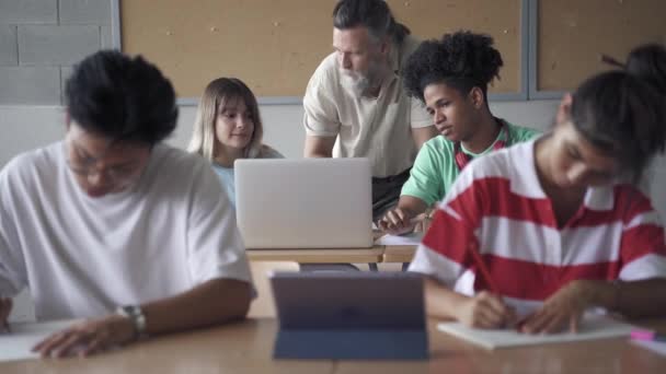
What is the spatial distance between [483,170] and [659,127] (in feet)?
1.09

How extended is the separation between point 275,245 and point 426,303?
1113 mm

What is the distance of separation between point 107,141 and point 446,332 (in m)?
0.67

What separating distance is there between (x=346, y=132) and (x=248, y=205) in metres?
1.02

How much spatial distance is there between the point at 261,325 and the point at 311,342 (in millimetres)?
215

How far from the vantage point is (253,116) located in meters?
3.18

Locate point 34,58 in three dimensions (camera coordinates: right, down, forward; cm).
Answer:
(-147, -64, 391)

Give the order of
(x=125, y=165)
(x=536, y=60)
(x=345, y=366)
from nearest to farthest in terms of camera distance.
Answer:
(x=345, y=366)
(x=125, y=165)
(x=536, y=60)

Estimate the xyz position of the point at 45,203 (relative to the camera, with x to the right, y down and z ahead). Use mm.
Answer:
(-566, 33, 1559)

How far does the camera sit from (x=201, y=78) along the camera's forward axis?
3879 mm

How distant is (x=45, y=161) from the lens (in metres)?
1.57

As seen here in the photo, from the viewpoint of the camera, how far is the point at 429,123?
3174mm

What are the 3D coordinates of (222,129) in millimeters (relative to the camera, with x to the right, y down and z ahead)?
(-432, -226, 3109)

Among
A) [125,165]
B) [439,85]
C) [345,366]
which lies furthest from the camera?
[439,85]

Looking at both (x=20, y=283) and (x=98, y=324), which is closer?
(x=98, y=324)

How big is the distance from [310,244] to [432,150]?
0.54m

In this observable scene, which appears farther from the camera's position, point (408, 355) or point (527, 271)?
point (527, 271)

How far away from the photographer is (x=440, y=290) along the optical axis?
4.82 ft

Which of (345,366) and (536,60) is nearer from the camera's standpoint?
(345,366)

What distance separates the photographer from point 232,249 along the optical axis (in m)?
1.49

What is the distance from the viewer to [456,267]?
153cm

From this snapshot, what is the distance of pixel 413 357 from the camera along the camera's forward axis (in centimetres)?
120

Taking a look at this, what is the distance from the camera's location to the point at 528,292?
154cm
